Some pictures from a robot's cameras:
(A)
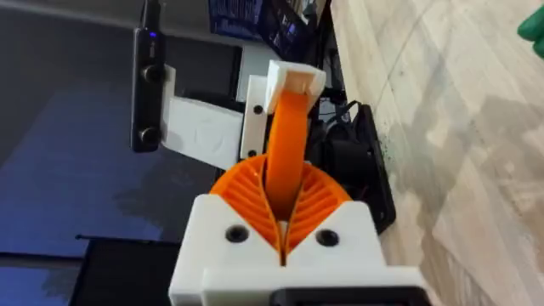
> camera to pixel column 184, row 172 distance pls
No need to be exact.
92 inches
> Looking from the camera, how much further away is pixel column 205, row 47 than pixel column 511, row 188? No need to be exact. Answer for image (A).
105 inches
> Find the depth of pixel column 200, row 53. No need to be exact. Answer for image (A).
112 inches
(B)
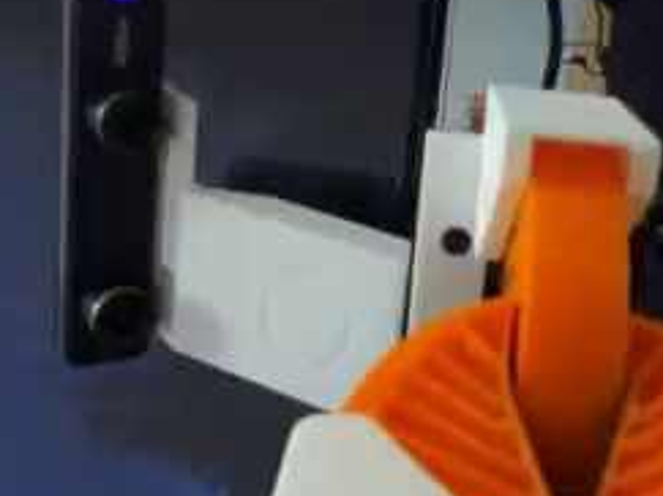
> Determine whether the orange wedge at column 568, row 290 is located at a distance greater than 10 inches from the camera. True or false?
false
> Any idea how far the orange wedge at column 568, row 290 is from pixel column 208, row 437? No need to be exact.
88 inches
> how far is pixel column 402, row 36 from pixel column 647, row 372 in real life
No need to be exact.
105 inches
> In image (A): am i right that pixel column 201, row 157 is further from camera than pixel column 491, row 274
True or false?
true
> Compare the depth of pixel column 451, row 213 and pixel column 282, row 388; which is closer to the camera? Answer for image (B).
pixel column 451, row 213
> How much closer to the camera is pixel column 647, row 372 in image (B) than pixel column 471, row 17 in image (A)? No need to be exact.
6 inches
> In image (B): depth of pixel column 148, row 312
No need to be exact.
14 inches
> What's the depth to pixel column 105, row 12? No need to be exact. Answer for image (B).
13 inches
